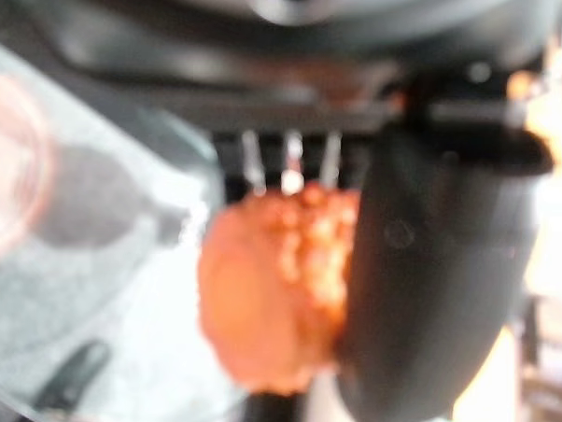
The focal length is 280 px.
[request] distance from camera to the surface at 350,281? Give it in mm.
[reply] 78 mm.
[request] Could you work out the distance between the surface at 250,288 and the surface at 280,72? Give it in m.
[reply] 0.085 m.
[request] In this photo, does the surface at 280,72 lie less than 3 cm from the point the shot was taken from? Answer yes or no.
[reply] No.
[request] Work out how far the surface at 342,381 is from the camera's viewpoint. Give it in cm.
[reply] 9.0 cm.
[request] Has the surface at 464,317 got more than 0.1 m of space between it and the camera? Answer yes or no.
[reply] No.
